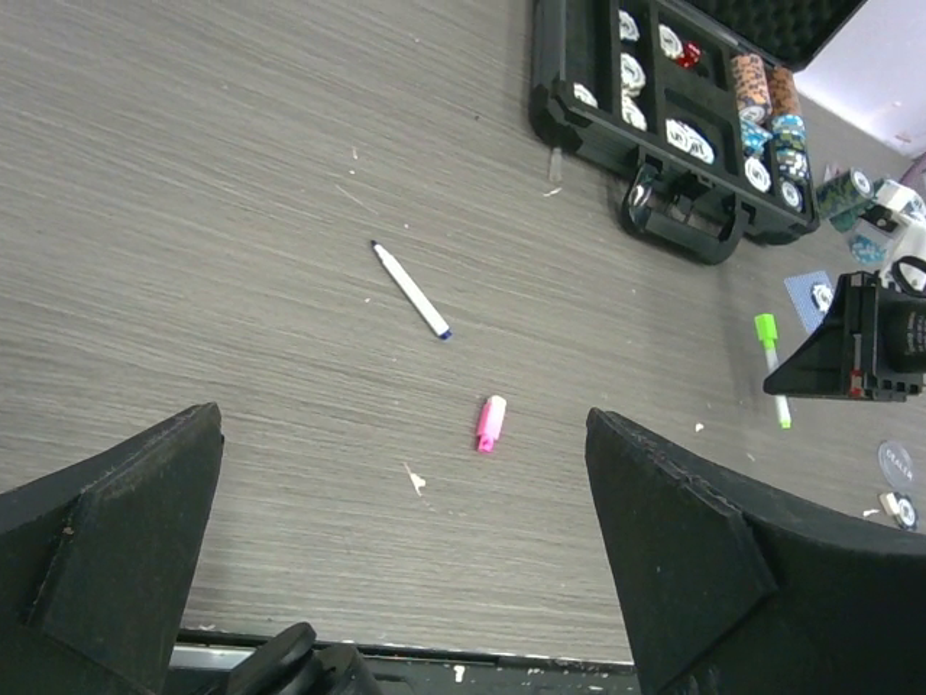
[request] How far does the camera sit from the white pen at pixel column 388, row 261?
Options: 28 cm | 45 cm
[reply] 45 cm
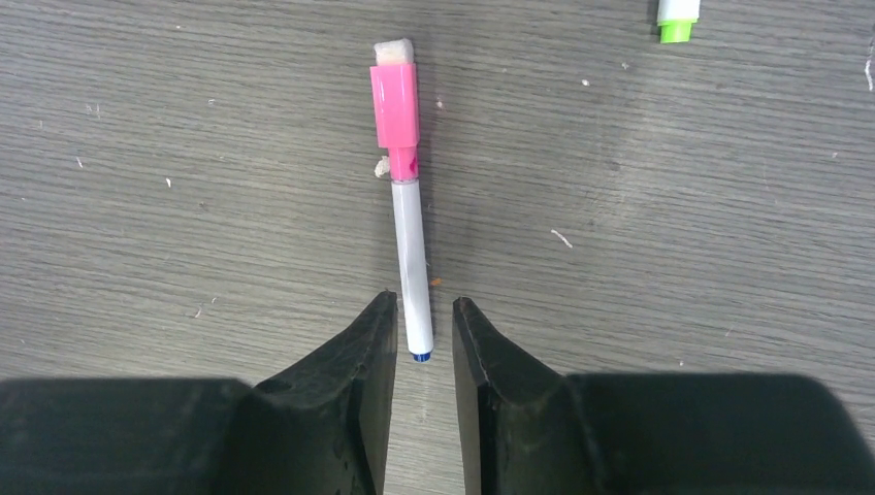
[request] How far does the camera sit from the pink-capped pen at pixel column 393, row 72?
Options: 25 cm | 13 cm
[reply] 13 cm
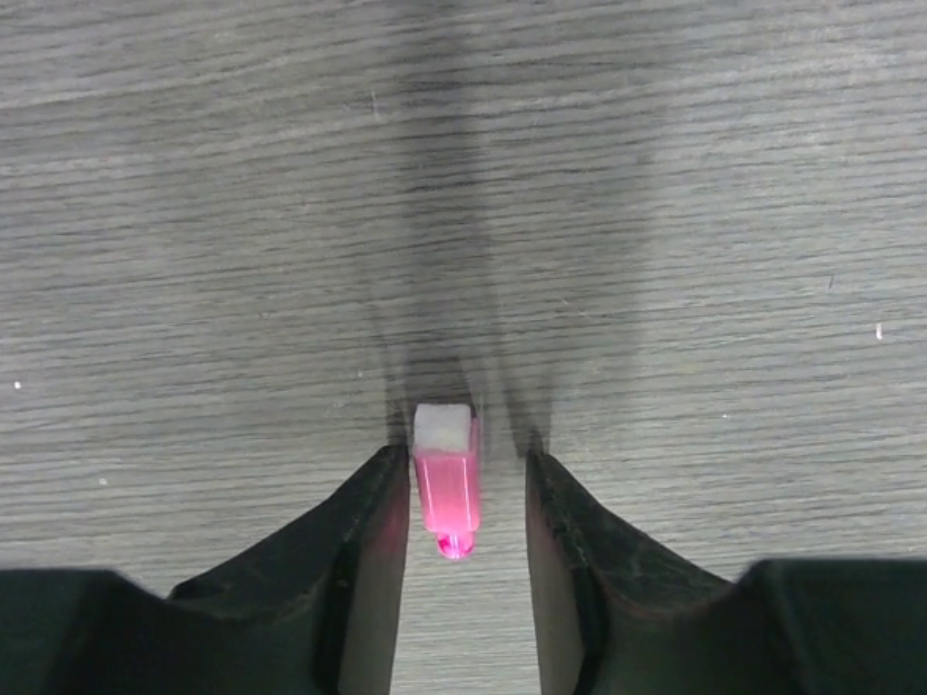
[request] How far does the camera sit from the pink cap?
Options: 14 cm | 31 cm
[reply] 14 cm
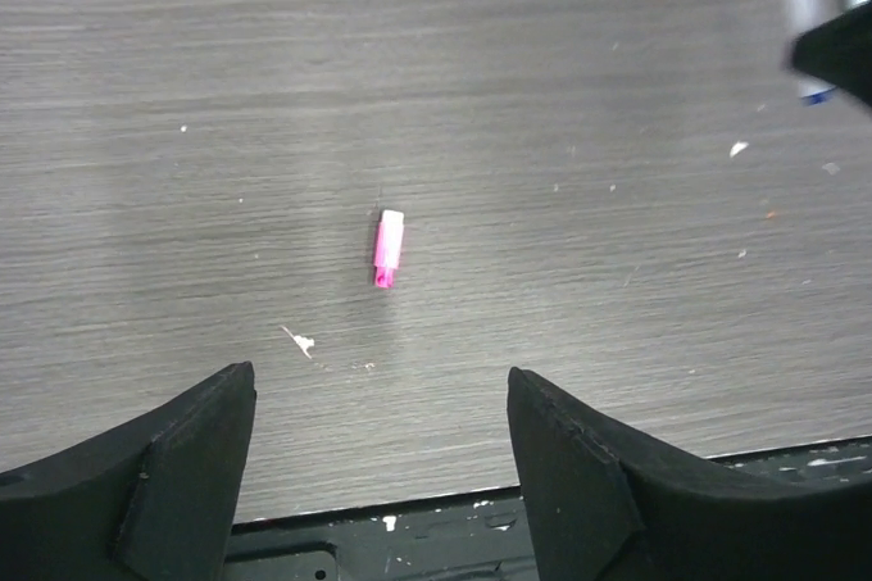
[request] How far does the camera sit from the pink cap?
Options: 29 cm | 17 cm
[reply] 29 cm
